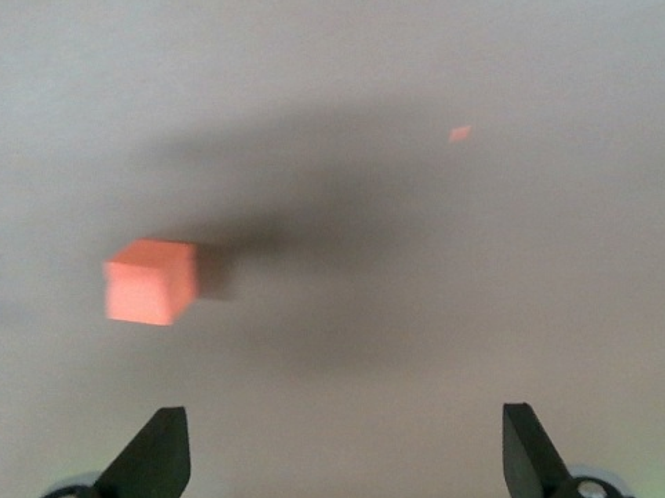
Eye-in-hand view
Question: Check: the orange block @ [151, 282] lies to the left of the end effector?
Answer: Yes.

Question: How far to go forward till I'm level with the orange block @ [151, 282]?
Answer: It's 33.2 cm.

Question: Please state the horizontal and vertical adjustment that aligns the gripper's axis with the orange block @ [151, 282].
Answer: You'd move 20.1 cm to the left and 3.9 cm down.

